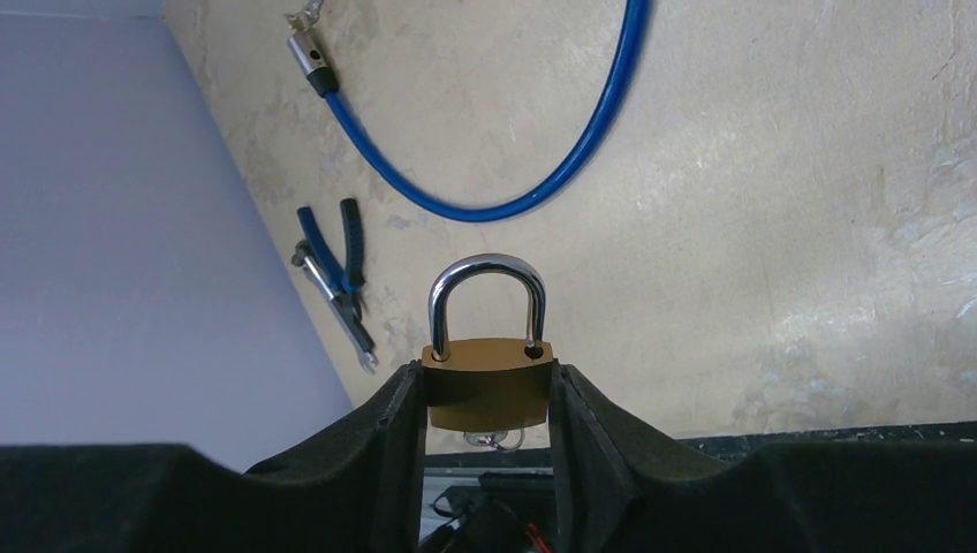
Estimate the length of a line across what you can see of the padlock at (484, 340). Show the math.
Real span: about 5.4 cm
Opposite edges: (473, 255), (497, 431)
Apparent span = sqrt((497 - 473)^2 + (431 - 255)^2) = 178 px
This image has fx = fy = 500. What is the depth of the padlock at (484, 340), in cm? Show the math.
Distance = focal length * real span / apparent span = 500 * 5.4 / 178 = 15.2 cm
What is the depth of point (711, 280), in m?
0.316
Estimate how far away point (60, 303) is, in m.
0.563
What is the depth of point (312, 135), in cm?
55.4
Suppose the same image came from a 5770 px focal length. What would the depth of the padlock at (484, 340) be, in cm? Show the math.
Distance = focal length * real span / apparent span = 5770 * 5.4 / 178 = 175.0 cm
